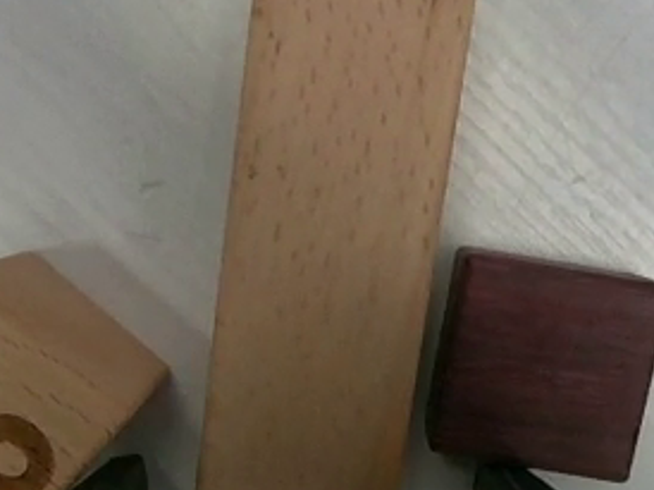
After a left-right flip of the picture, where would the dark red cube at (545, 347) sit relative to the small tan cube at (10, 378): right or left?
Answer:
Left.
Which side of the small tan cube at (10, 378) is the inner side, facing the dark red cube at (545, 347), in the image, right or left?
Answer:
Right.
